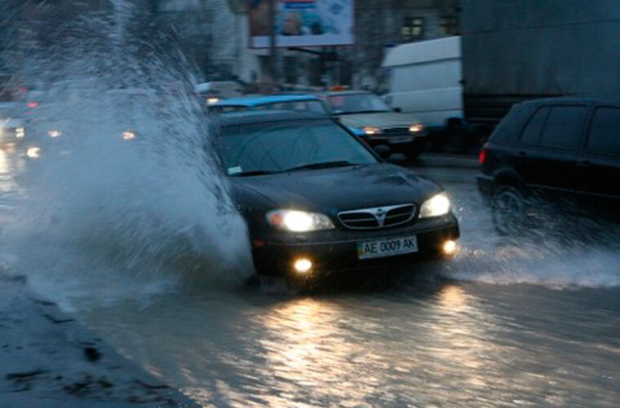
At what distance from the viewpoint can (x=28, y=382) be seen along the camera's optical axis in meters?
10.3

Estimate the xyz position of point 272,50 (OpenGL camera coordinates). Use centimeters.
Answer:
(-126, 508, -6297)

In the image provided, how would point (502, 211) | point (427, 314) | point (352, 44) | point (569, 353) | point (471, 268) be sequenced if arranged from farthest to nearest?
1. point (352, 44)
2. point (502, 211)
3. point (471, 268)
4. point (427, 314)
5. point (569, 353)

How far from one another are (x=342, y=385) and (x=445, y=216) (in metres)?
5.24

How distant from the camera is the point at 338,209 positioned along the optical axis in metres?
14.0

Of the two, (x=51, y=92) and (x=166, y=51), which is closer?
(x=51, y=92)

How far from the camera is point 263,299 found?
1430 cm

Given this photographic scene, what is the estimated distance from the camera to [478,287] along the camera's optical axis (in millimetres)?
14672

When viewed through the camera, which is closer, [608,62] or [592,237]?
[592,237]

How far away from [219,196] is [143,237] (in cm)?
313

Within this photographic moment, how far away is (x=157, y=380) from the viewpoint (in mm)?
10125

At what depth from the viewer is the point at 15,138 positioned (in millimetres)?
54406

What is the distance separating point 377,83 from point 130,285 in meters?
34.6

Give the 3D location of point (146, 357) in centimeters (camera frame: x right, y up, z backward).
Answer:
(-96, -90, -1112)

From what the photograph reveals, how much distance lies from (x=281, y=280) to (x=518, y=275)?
212 cm

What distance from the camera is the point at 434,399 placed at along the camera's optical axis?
931cm

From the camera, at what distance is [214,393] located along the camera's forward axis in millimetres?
9680

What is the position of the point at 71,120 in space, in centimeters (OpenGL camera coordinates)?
(-323, 114, -2572)

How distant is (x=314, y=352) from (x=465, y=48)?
2456 centimetres

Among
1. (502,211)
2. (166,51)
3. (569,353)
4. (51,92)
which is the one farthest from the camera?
(166,51)

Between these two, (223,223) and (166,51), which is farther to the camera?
(166,51)

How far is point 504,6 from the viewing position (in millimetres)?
33156

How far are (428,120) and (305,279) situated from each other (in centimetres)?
2902
